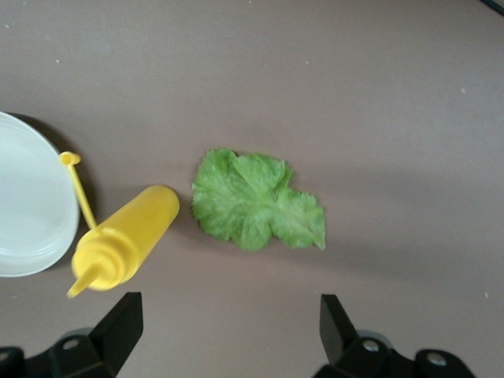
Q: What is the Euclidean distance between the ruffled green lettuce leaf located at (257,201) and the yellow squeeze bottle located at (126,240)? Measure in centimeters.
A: approx. 15.4cm
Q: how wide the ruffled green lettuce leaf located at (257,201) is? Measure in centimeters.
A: approx. 14.3cm
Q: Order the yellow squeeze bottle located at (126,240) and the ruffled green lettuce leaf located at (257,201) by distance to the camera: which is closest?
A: the yellow squeeze bottle
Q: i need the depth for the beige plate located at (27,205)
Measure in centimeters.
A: approx. 36.2cm
